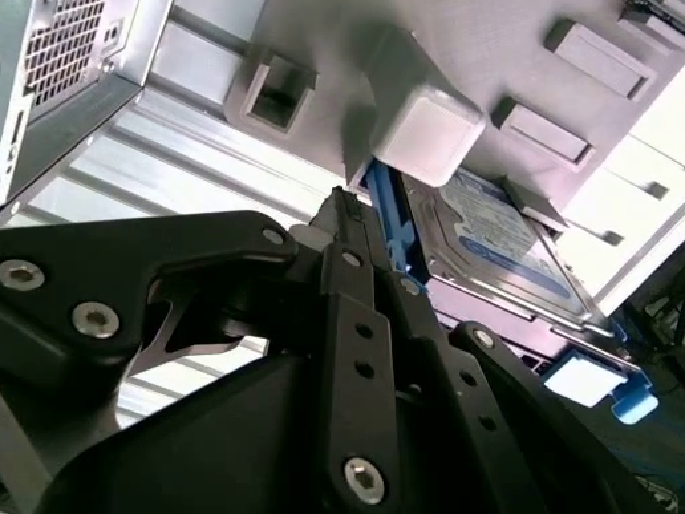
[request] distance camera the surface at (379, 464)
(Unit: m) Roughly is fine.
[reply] 0.07
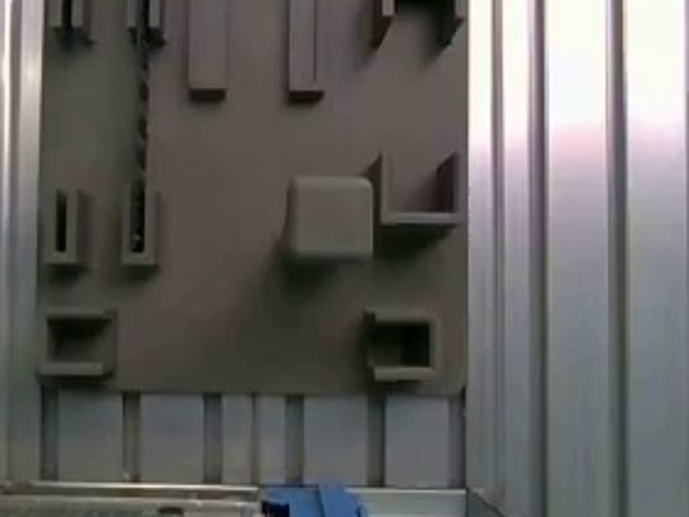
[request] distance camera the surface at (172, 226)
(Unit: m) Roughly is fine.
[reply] 0.46
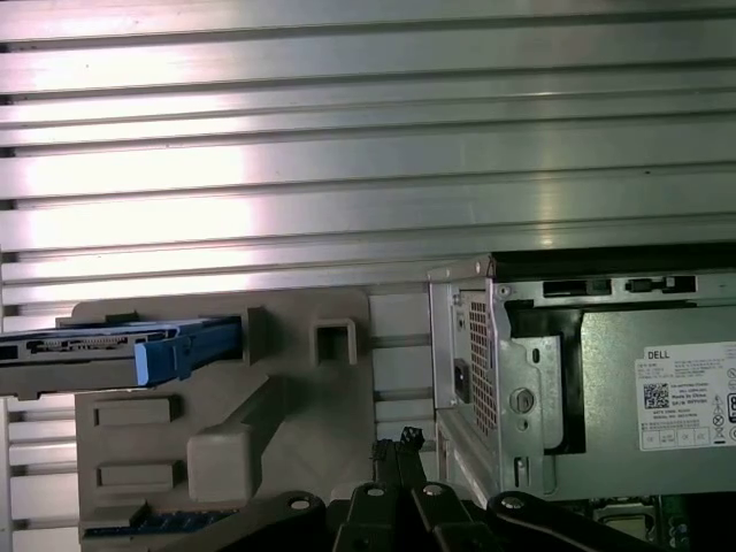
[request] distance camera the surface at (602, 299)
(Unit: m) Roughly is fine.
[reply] 0.18
